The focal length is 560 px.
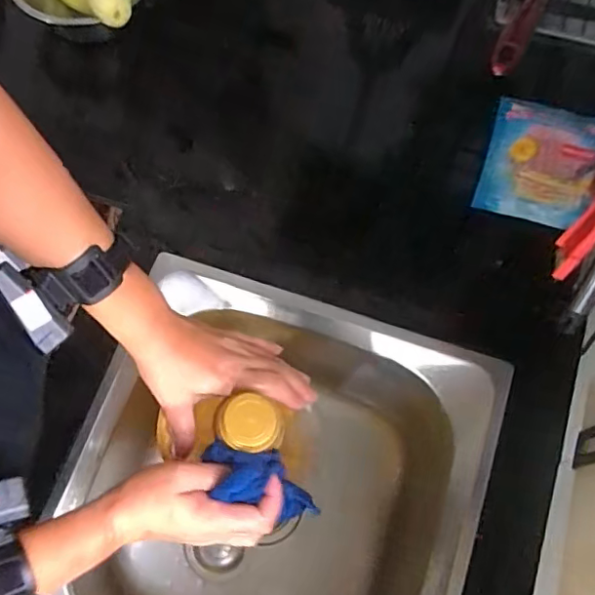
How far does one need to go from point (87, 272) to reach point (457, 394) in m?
0.399

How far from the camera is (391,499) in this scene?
27.18 inches

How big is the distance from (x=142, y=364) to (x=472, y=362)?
34.2 cm

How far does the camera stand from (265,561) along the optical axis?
682mm

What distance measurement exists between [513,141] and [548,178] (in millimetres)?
60

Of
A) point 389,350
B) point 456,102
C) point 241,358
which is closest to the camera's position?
point 241,358

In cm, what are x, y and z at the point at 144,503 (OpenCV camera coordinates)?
(-11.2, 15.3, 38.5)

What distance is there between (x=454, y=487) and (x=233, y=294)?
12.29 inches

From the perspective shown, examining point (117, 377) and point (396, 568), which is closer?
point (117, 377)

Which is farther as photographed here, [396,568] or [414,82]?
[414,82]

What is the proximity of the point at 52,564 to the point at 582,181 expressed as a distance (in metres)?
0.656

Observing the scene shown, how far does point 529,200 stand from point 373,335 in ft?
0.778

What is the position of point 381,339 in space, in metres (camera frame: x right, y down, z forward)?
(0.087, 0.049, 0.610)

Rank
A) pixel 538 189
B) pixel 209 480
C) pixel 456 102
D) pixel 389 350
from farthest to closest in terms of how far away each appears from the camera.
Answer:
pixel 456 102
pixel 538 189
pixel 389 350
pixel 209 480

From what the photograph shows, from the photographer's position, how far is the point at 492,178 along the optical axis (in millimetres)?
696

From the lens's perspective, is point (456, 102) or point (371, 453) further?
point (456, 102)

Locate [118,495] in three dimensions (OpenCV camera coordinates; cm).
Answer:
(-13.2, 14.7, 38.3)

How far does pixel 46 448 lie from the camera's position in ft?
1.732

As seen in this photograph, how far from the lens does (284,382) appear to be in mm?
464

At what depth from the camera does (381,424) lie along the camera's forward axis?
28.61 inches

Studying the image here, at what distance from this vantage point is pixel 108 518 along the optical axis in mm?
376

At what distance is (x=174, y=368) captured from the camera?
1.418 ft

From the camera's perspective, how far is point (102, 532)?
0.372 m
